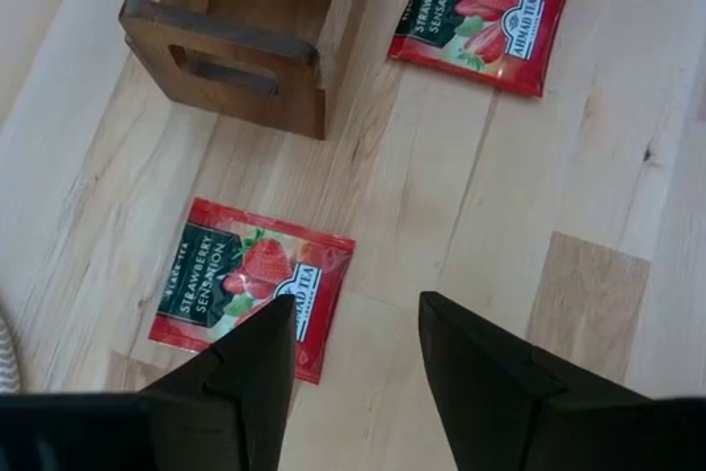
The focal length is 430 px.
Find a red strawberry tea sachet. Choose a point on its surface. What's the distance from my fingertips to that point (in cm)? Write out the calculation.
Where the fingertips would meet: at (360, 314), depth ≈ 11.0 cm
Red strawberry tea sachet: at (249, 257), depth ≈ 19.0 cm
Ahead = object depth − fingertip depth = 19.0 − 11.0 = 8.0 cm
Right of the fingertips ≈ -4.2 cm
Down from the fingertips ≈ -1.1 cm
Distance = √(ahead² + right² + down²) = √(8.0² + (-4.2)² + (-1.1)²) = 9.1 cm
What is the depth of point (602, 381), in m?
0.06
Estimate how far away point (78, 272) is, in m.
0.19
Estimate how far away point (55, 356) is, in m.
0.19
